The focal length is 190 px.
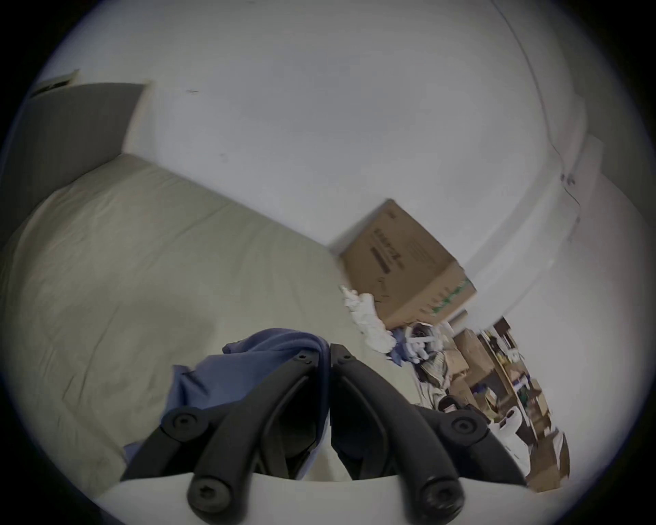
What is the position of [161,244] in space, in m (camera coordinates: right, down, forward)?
(-0.493, -0.056, 0.434)

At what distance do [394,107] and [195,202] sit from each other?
1.078m

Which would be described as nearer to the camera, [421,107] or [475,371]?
[421,107]

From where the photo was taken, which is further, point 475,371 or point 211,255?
point 475,371

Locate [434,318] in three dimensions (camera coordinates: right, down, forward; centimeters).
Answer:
(61.7, 31.9, 99.6)

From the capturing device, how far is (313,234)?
1.199 metres

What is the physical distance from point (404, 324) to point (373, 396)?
0.977 meters

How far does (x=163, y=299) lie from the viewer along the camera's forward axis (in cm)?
34.8

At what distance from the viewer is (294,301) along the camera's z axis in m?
0.674

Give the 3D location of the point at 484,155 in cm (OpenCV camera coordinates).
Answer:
(120.6, -83.1, 102.3)

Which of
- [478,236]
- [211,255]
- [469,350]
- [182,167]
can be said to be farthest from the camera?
[478,236]

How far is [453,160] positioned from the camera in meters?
1.032

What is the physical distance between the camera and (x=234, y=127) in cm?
69.6

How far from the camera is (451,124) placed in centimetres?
85.5

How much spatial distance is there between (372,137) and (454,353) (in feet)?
5.487

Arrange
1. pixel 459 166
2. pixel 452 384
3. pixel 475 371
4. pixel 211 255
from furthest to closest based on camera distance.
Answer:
pixel 475 371
pixel 459 166
pixel 452 384
pixel 211 255

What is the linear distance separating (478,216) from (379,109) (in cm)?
139.5

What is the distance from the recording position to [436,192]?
46.82 inches

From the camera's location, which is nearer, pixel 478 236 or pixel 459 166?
pixel 459 166

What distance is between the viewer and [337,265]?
115.3cm

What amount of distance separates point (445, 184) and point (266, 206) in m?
1.211

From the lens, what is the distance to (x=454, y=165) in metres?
1.059

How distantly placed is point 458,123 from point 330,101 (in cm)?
84.7
